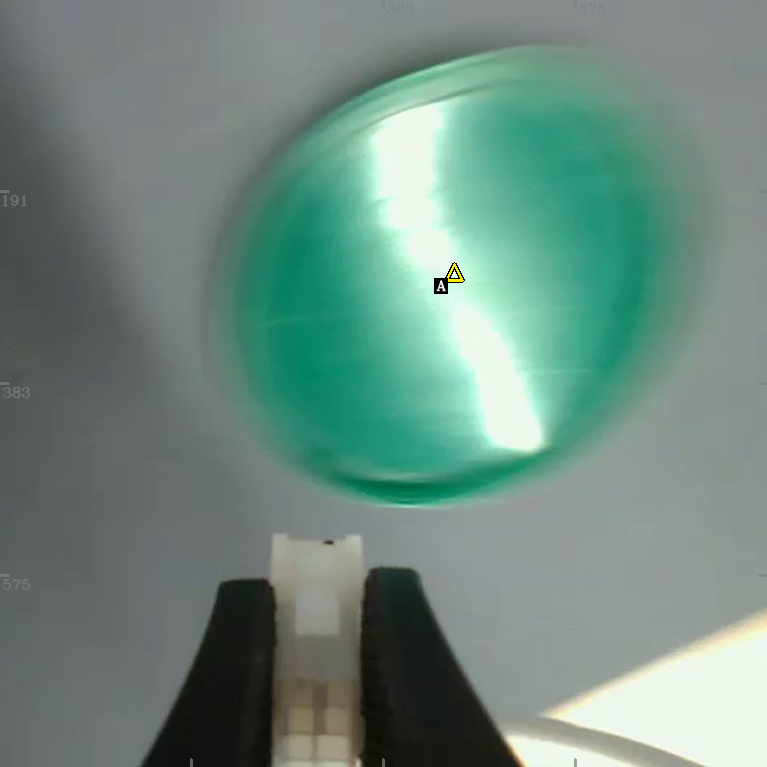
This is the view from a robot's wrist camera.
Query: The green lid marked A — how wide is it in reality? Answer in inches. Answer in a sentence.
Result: The green lid marked A has a width of 3.8 inches.
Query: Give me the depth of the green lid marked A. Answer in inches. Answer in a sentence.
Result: From where the picture was taken, the green lid marked A is about 7.9 inches away.
